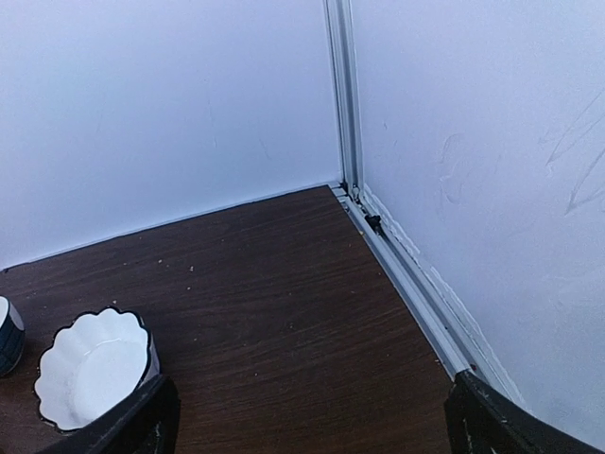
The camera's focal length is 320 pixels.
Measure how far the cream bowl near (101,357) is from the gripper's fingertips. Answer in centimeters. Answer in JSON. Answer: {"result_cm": 28.3}
